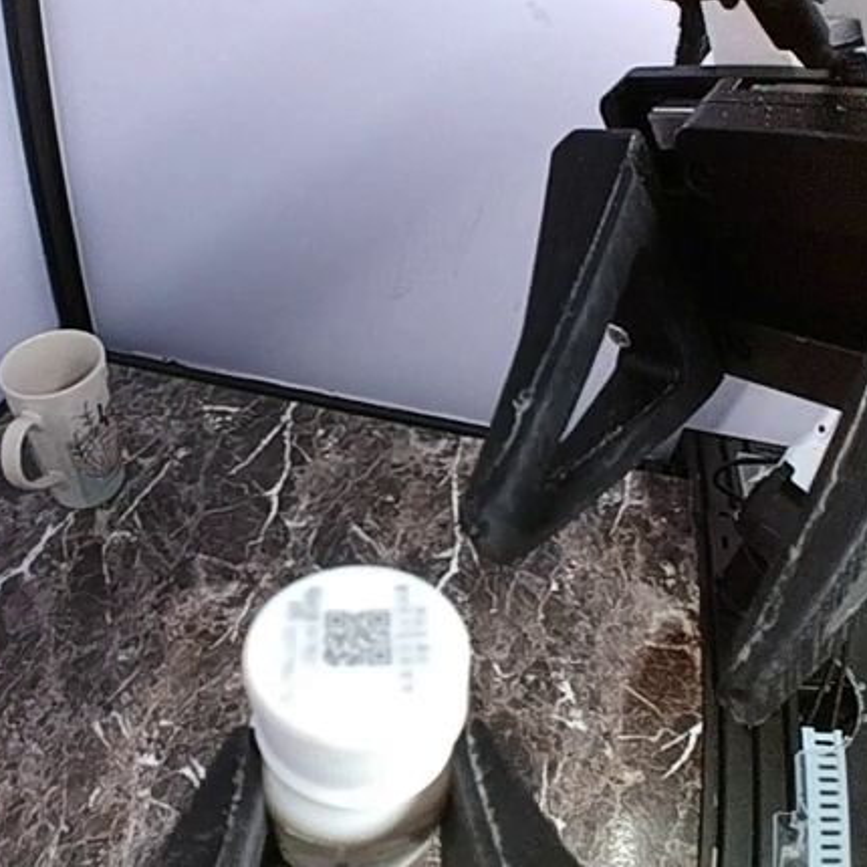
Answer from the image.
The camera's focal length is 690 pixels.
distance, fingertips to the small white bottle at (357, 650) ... 32 mm
